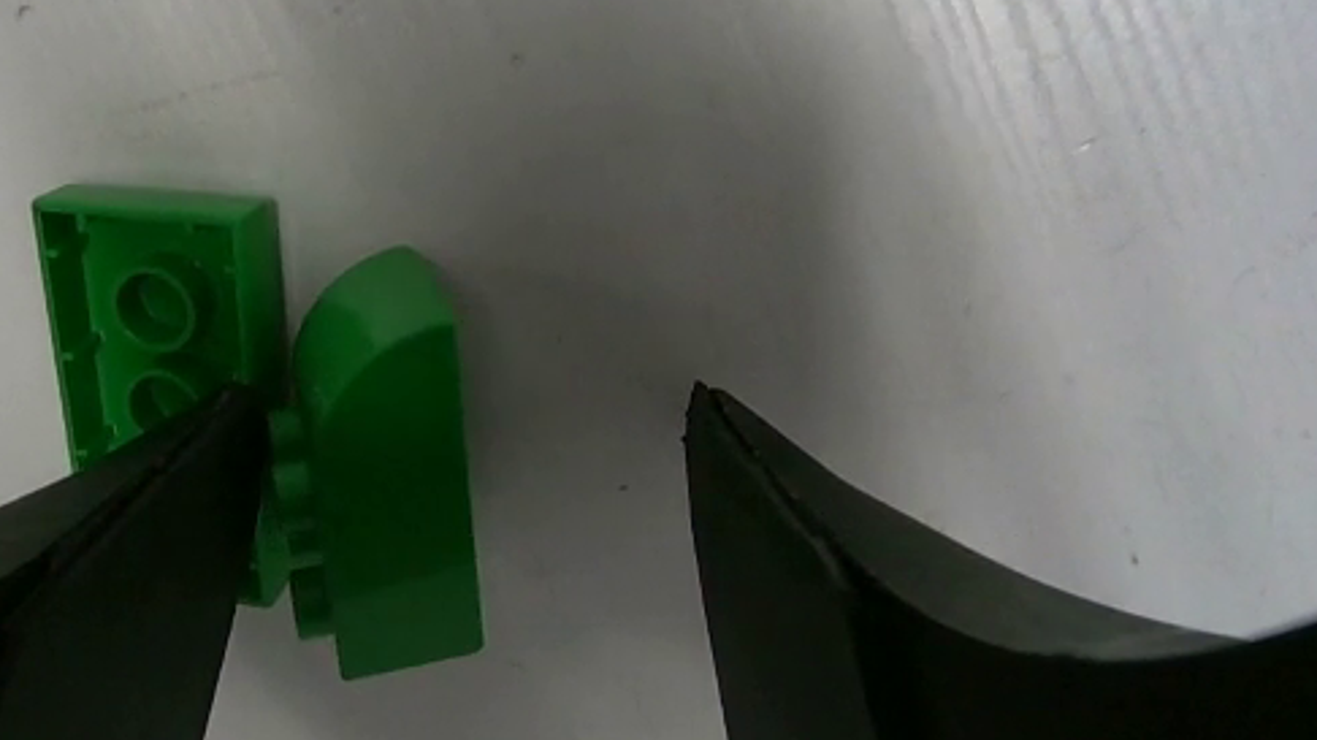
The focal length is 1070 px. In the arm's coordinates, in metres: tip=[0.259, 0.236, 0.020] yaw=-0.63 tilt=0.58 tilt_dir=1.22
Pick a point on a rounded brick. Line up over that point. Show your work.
Rounded brick: pixel (386, 494)
Where the gripper would land: (473, 410)
Gap right in the image ≈ -0.007 m
Gap up in the image ≈ -0.001 m
Image right, in the arm's axes = (cos(yaw), sin(yaw)) = (cos(-0.63), sin(-0.63)) = (0.808, -0.589)
Image up, in the arm's axes = (-sin(yaw), cos(yaw)) = (0.589, 0.808)
Move = gap right * image right + gap up * image up = -0.007 * (0.808, -0.589) + (-0.001) * (0.589, 0.808) = (-0.006, 0.003) m
Goal = tip + move = (0.259, 0.236) + (-0.006, 0.003) = (0.253, 0.239) m
Distance to move = sqrt((-0.006)^2 + 0.003^2) = 0.007 m
Lined up already (within 0.02 m)? 0.007 < 0.02, so yes
